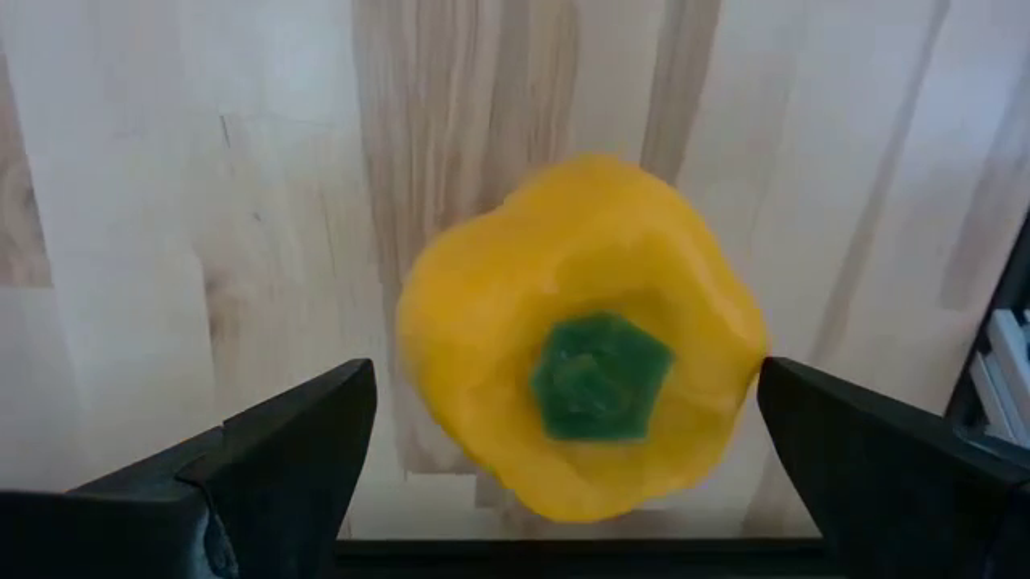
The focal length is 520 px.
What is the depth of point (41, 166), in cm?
14.8
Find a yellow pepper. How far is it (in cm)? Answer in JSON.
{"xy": [578, 335], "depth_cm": 10.8}
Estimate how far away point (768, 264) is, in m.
0.18
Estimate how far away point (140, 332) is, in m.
0.17
